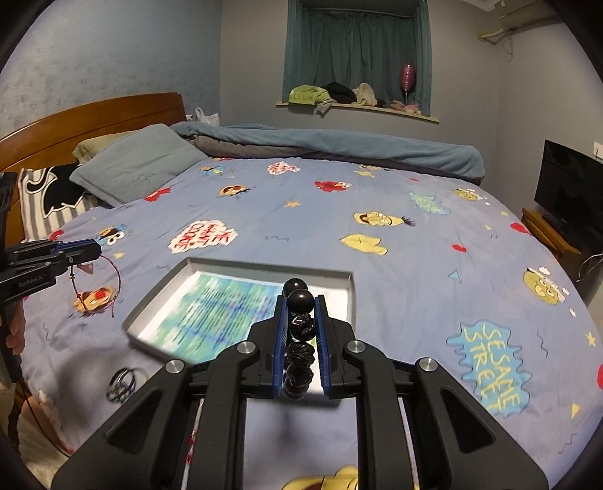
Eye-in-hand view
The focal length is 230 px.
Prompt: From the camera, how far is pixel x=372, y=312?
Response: about 30.7 centimeters

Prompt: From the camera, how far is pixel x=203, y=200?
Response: about 70.8 centimeters

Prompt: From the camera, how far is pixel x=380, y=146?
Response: about 104.4 centimeters

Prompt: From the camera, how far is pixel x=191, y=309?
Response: about 32.0 centimeters

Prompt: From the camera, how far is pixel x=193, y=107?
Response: about 169.0 centimeters

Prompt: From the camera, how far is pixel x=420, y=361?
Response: about 6.0 centimeters

